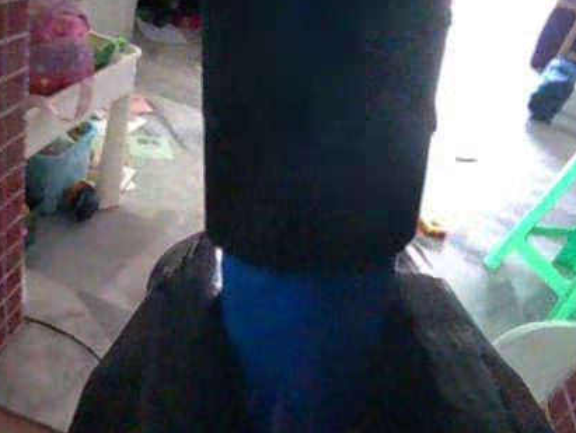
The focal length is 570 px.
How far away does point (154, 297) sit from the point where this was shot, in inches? 2.7in
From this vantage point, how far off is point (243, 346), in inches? 2.6in
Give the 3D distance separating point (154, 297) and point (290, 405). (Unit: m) 0.021m
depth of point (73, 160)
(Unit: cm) 128.8cm
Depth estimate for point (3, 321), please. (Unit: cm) 91.9cm
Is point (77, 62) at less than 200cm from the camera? yes
